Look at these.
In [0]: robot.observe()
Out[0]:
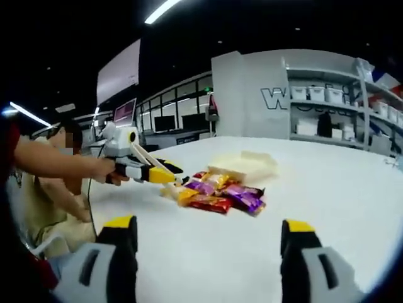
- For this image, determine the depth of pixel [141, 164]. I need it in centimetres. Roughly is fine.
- 23 cm
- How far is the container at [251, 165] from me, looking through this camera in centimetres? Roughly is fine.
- 41 cm
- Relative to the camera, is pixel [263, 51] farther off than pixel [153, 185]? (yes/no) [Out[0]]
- Yes
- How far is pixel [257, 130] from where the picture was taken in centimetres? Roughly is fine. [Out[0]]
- 252 cm
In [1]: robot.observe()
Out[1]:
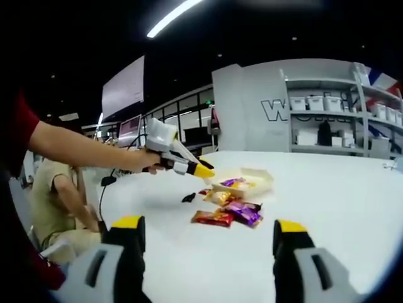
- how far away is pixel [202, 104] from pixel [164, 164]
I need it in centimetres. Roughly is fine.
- 384 cm
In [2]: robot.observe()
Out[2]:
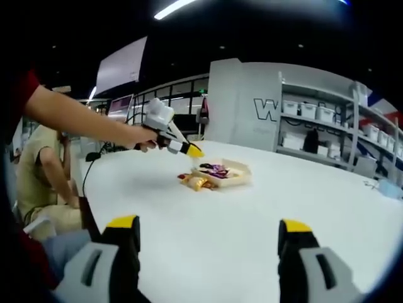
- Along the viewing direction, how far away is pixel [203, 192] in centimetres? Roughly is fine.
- 34 cm
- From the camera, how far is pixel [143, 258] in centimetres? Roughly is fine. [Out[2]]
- 13 cm
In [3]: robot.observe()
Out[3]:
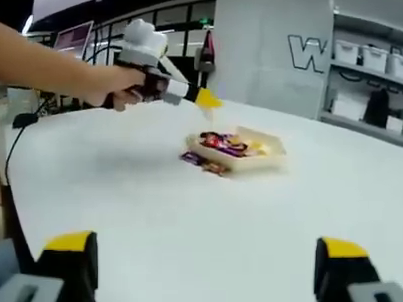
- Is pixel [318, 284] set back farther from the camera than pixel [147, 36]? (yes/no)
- No
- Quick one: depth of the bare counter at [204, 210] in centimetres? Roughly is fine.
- 25 cm
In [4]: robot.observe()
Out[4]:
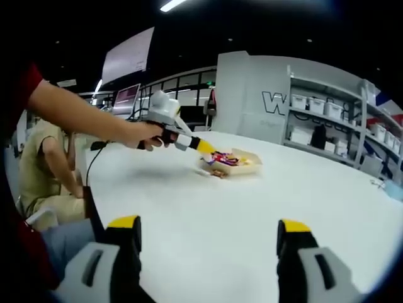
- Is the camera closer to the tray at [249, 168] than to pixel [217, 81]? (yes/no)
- Yes
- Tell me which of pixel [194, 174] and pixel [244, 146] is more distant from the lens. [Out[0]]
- Pixel [244, 146]
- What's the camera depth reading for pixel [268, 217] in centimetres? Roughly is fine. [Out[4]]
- 20 cm
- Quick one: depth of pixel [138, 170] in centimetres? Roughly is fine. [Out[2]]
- 43 cm
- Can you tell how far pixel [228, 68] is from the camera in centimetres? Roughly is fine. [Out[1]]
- 240 cm
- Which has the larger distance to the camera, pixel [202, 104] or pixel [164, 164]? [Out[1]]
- Pixel [202, 104]
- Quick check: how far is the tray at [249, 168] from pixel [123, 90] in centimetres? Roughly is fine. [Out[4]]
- 103 cm
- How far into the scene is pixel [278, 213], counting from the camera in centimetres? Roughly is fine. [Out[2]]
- 25 cm
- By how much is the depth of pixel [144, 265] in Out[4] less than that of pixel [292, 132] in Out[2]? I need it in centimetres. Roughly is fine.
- 201 cm
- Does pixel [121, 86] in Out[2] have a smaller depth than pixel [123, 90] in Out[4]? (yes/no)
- Yes
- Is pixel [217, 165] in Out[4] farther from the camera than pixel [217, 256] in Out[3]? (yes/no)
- Yes
